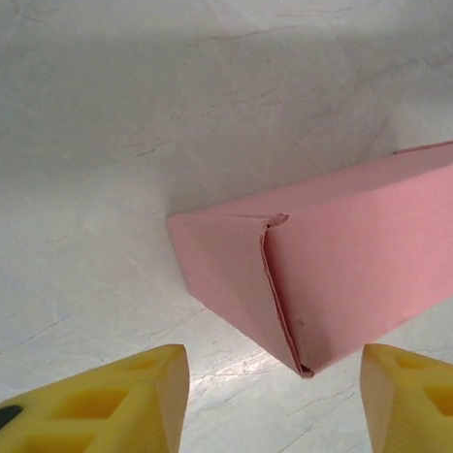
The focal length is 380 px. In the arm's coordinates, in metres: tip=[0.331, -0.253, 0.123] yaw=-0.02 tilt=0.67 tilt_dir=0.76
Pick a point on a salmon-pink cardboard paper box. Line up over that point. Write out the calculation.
Salmon-pink cardboard paper box: at (318, 264)
Spot straight below the gripper: (168, 295)
Gap right in the image ≈ 0.012 m
Gap up in the image ≈ 0.024 m
Image right, in the arm's axes = (cos(yaw), sin(yaw)) = (cos(-0.02), sin(-0.02)) = (1.000, -0.020)
Image up, in the arm's axes = (-sin(yaw), cos(yaw)) = (0.020, 1.000)
Move = gap right × image right + gap up × image up = 0.012 × (1.000, -0.020) + 0.024 × (0.020, 1.000) = (0.012, 0.024) m
Goal = tip + move = (0.331, -0.253) + (0.012, 0.024) = (0.343, -0.229) m
Distance to move = √(0.012² + 0.024²) = 0.027 m
Lined up before the move (within 0.02 m)? 0.027 ≥ 0.02, so no
